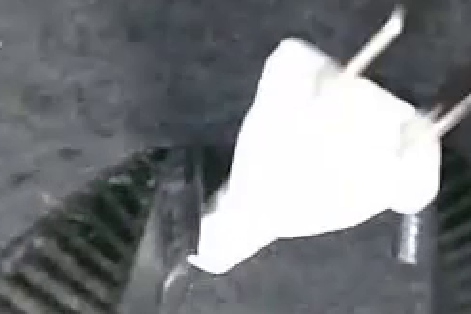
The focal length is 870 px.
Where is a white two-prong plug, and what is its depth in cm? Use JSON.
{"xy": [326, 146], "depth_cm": 11.1}
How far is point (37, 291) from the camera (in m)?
0.094
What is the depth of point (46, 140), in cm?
11.3
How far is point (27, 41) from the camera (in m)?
0.104
